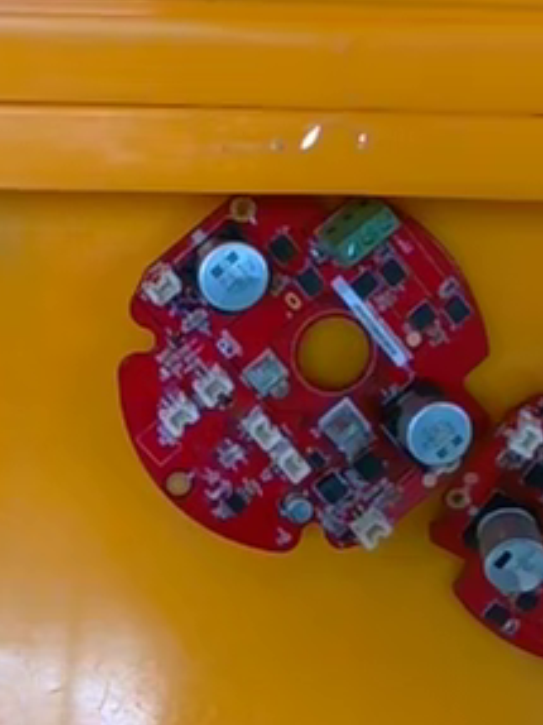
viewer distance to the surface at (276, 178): 178 mm
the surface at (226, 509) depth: 257 mm
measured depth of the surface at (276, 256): 241 mm
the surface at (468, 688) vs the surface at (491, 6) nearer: the surface at (491, 6)
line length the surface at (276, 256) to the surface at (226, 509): 67 mm
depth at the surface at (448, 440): 244 mm
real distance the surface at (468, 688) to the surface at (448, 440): 91 mm
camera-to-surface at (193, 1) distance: 223 mm
